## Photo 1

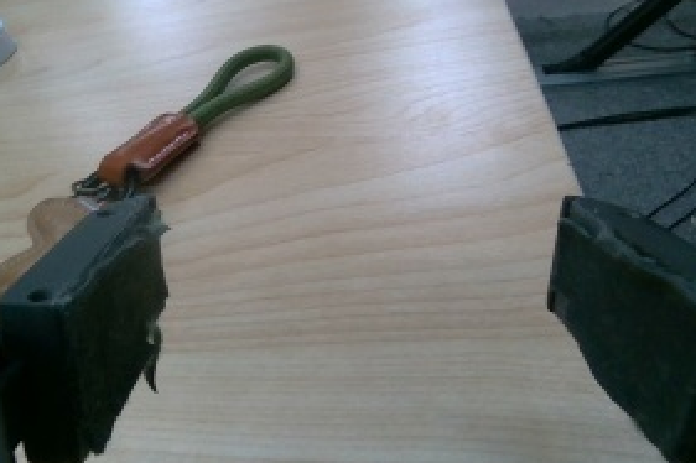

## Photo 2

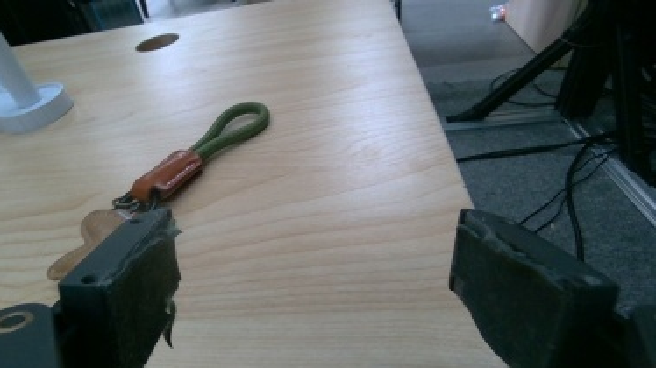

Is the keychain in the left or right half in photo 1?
Left
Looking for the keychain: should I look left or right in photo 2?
Left
